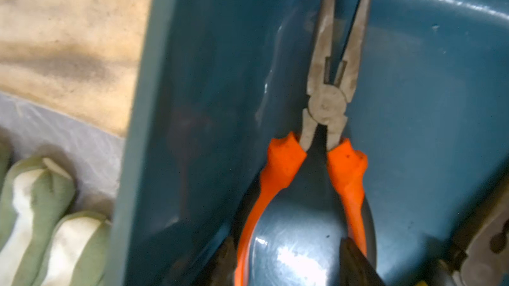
Q1. Hooking the green-and-white glove at pixel (37, 224) and towing it leftward across the picture would take it which way, away from the centre or toward the centre?
a) toward the centre
b) away from the centre
A1. b

Q2. If y grows downward from the top of the photo, does the cream glove at pixel (61, 27) have a smaller y than the green-and-white glove at pixel (37, 224)?
a) yes
b) no
A2. a

Q3. Suppose a fan blew on the green-and-white glove at pixel (37, 224) from the side that faces away from the centre of the picture. Which way would it get pushed, right or left?
a) right
b) left
A3. a

